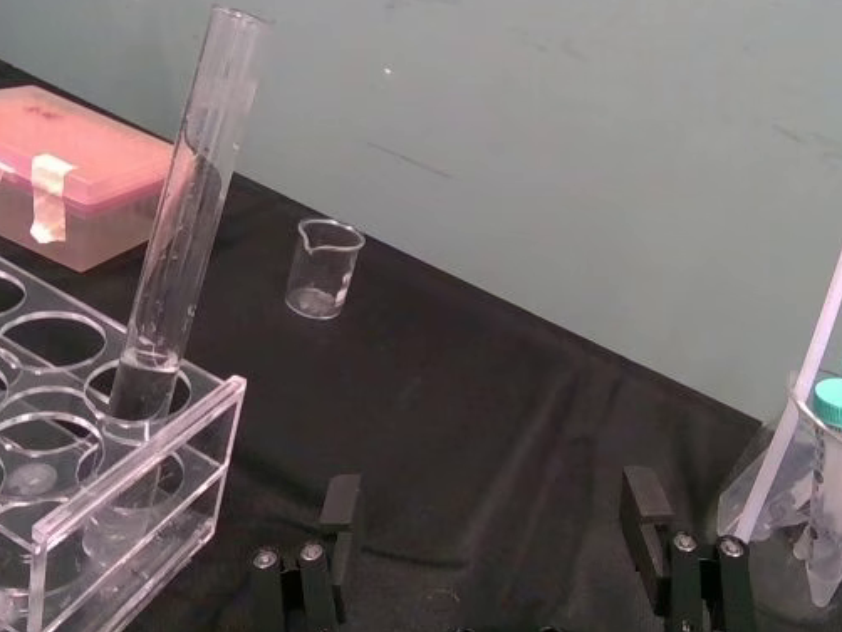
> How wide does the hand have to open to take the test tube at [225, 77]?
1.9 cm
> Okay, and how long is the test tube at [225, 77]?
13.0 cm
